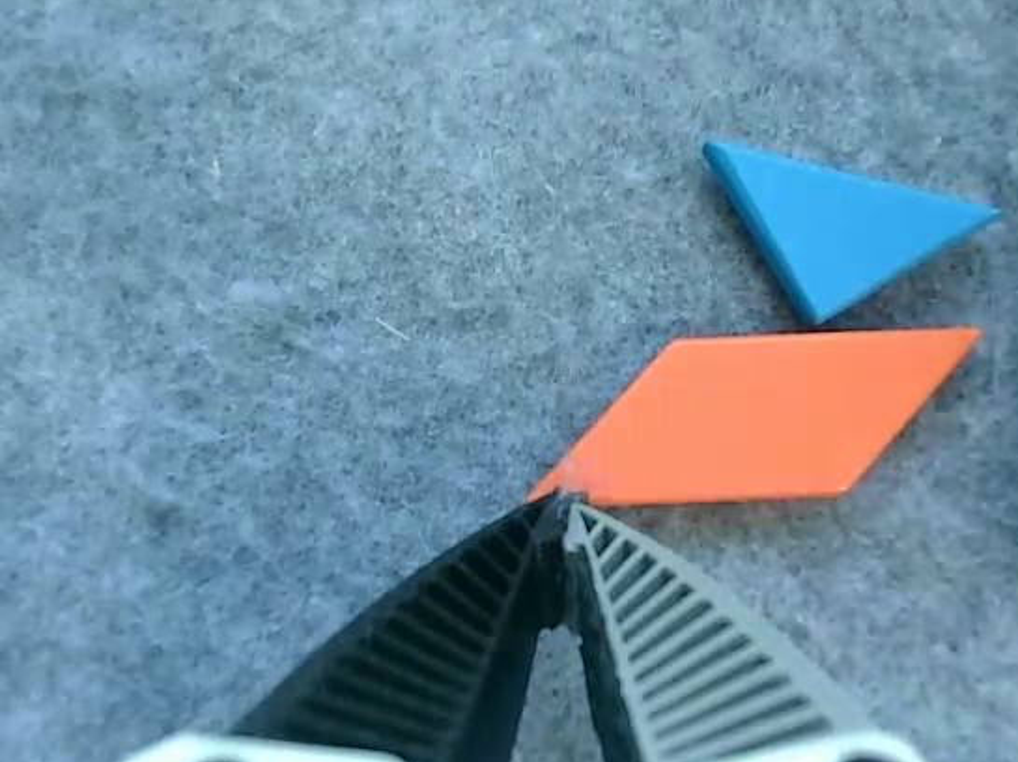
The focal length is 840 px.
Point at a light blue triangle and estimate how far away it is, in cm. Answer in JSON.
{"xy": [841, 236], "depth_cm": 13.0}
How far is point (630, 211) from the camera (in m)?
0.140
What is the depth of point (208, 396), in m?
0.137
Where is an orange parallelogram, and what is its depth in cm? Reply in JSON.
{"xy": [768, 419], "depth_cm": 12.7}
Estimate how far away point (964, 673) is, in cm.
13.2
